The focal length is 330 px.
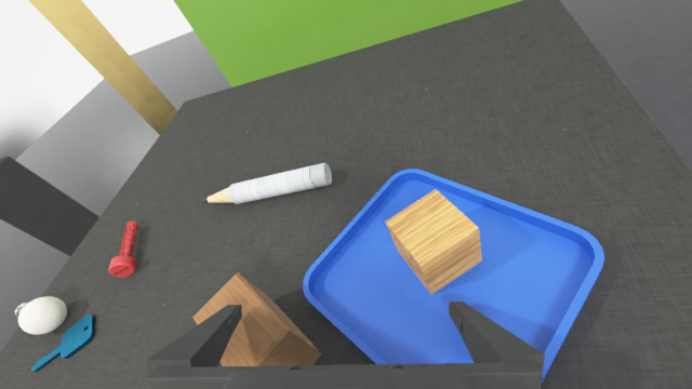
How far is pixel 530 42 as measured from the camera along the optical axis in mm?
306

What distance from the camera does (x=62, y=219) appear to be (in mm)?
1518

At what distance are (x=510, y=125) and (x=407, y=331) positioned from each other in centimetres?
17.2

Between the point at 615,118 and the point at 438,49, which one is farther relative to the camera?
the point at 438,49

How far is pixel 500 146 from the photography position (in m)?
0.24

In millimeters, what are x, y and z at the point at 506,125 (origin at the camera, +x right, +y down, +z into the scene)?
(123, -53, 249)

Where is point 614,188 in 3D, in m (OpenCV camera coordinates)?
(0.156, -0.003, 0.189)

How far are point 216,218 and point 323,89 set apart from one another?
19.6cm

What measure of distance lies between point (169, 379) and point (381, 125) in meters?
0.25

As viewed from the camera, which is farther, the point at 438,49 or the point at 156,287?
the point at 438,49

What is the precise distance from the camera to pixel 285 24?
552 millimetres

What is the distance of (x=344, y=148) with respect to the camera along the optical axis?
0.986ft

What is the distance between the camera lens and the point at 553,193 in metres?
0.20

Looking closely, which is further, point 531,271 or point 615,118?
point 615,118

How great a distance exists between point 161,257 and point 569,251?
0.31m

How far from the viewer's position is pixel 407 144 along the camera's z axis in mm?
275

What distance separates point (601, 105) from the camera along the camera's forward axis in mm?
230
